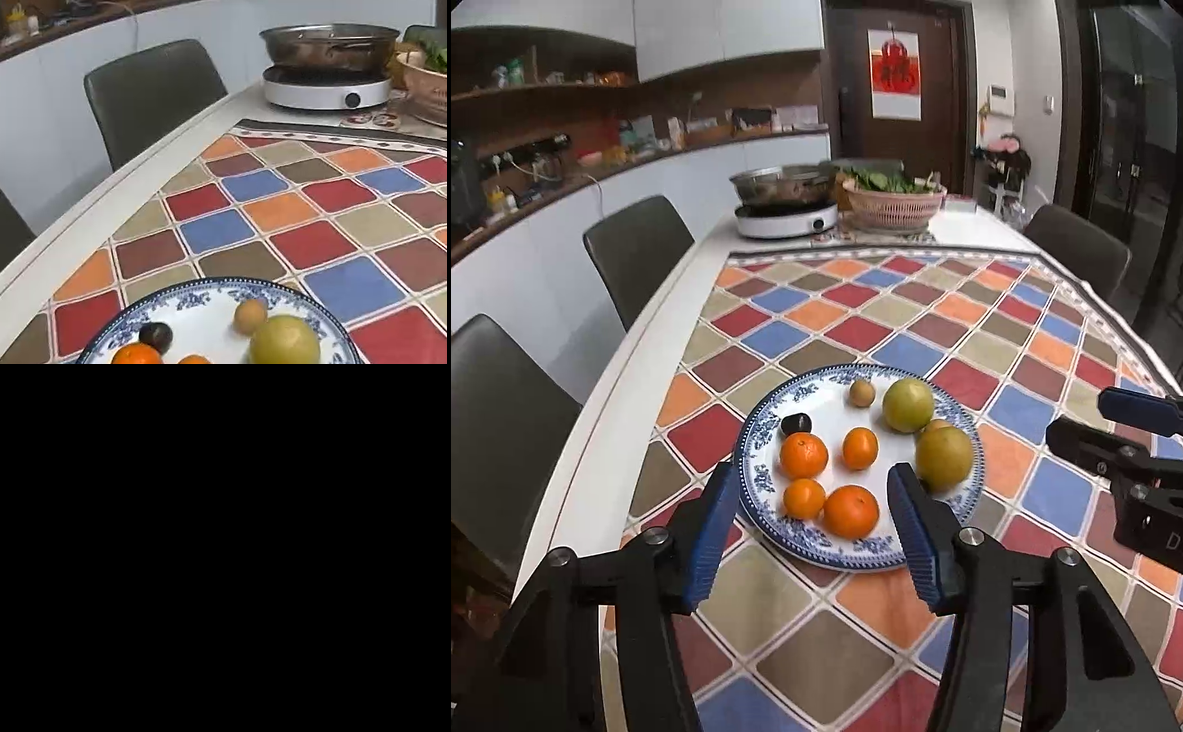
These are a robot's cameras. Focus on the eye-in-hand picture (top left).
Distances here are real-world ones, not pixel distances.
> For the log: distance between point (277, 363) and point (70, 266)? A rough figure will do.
295 mm.
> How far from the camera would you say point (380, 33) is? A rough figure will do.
811 mm.
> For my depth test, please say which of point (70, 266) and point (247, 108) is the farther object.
Point (247, 108).
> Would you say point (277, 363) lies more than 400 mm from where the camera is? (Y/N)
N.
